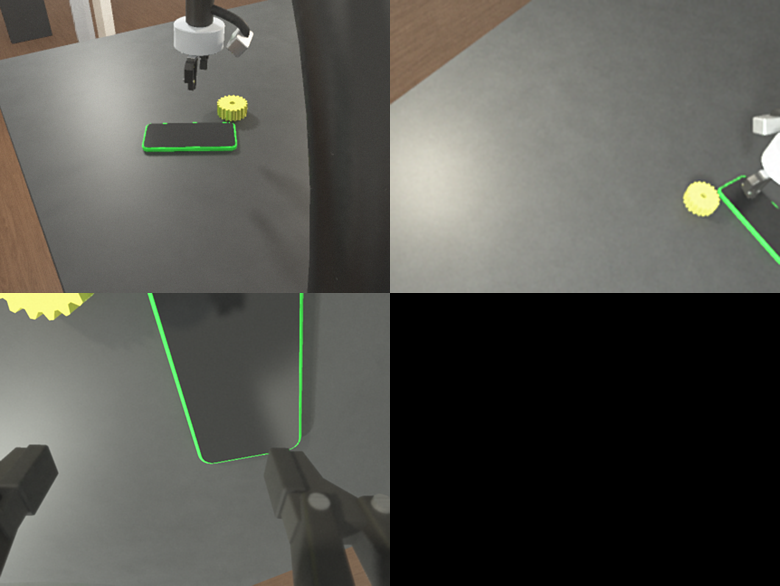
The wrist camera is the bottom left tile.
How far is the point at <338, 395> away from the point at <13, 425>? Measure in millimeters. It's about 225 millimeters.
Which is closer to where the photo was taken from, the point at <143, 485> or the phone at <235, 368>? The phone at <235, 368> is closest.
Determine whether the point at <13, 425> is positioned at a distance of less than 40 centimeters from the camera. Yes.
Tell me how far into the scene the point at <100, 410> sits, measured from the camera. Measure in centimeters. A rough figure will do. The point at <100, 410> sits about 19 centimeters away.
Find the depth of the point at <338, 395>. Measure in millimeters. Around 183 millimeters.
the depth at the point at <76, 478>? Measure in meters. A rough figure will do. Its depth is about 0.23 meters.
